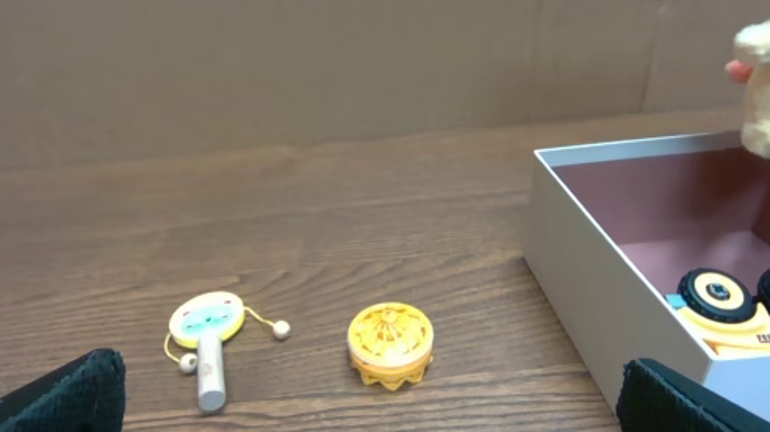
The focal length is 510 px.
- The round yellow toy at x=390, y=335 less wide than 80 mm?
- Yes.
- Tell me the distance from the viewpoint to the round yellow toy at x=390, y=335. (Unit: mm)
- 304 mm.
